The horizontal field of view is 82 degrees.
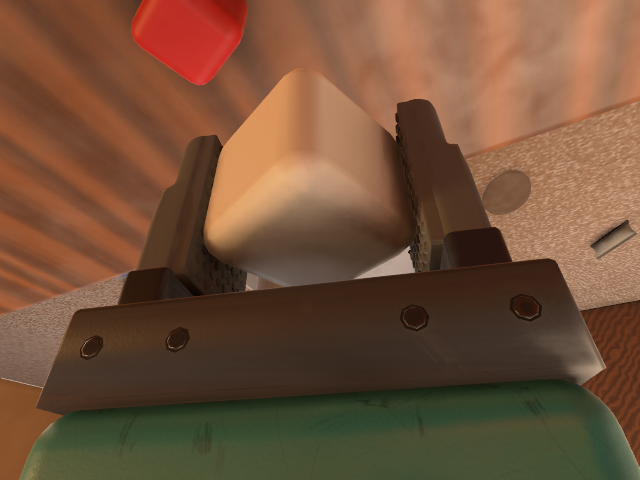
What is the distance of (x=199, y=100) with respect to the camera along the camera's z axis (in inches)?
9.10

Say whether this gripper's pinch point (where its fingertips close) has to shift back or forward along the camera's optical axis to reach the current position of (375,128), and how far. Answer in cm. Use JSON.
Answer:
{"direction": "back", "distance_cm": 2.4}

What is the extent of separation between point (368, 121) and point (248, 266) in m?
0.052

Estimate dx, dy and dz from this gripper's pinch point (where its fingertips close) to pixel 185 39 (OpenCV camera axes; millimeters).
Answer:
(-58, -62, 34)

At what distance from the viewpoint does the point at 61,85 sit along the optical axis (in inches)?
8.72

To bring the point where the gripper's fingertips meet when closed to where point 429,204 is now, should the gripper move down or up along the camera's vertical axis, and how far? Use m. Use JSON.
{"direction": "down", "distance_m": 0.019}

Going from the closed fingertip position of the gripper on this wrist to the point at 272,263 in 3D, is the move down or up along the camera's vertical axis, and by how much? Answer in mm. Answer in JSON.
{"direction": "down", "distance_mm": 33}

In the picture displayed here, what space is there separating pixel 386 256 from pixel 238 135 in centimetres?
5.4

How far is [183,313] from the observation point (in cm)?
7.2

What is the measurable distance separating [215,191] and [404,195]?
51 mm

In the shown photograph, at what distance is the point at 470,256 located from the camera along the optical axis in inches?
2.88

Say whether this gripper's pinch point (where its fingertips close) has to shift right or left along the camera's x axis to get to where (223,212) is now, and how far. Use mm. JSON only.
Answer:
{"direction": "left", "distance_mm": 22}

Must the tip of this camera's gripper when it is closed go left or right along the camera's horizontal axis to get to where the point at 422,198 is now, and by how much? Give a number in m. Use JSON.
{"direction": "right", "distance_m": 0.026}

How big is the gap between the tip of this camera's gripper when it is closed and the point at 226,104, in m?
0.134

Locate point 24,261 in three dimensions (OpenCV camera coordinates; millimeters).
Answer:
(-299, 22, 373)

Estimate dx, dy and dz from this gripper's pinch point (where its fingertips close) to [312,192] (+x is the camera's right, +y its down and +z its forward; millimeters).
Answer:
(0, 17, -52)

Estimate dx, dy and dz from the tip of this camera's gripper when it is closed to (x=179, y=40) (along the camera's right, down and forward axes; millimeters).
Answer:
(-60, -61, 34)

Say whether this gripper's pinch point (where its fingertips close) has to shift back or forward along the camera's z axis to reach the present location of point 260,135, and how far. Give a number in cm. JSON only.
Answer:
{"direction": "back", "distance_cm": 3.8}

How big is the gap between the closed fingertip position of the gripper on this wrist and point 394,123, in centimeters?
14.0

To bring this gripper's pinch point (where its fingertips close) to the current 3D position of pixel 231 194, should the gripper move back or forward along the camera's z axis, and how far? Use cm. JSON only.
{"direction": "back", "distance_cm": 3.9}
